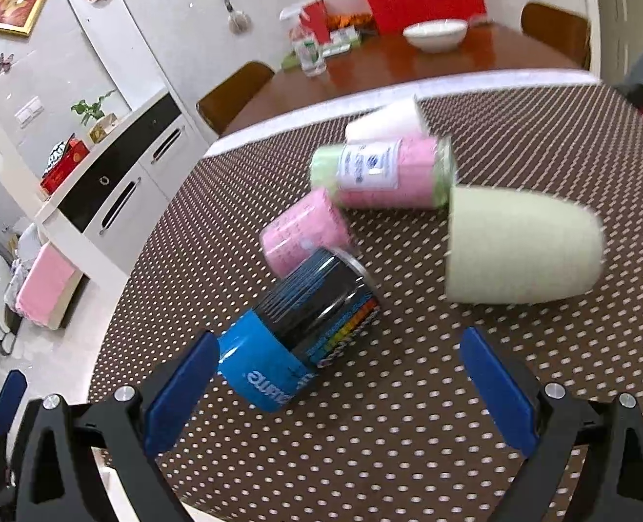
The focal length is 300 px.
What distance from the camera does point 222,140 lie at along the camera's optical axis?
62.0 centimetres

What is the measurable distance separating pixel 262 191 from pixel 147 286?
8.48 inches

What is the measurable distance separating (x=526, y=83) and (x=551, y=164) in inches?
9.37

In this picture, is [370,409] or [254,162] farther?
[254,162]

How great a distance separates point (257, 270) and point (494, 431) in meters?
0.261

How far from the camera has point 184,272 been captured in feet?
1.189

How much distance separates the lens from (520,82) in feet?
1.164

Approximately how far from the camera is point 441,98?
395 millimetres

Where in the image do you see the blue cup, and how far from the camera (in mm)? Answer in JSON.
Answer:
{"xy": [265, 368], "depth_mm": 172}

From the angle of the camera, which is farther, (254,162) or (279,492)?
(254,162)

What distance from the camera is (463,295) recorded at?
172 millimetres

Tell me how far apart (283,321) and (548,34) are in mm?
1109

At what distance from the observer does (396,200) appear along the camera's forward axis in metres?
0.248

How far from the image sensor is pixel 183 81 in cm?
125.4

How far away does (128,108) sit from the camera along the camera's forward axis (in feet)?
4.454

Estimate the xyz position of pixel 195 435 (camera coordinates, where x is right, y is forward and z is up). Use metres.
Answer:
(-0.112, 0.216, -0.154)

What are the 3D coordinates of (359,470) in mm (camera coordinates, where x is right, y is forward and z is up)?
(22, 161, -138)

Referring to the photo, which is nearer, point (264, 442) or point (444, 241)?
point (264, 442)
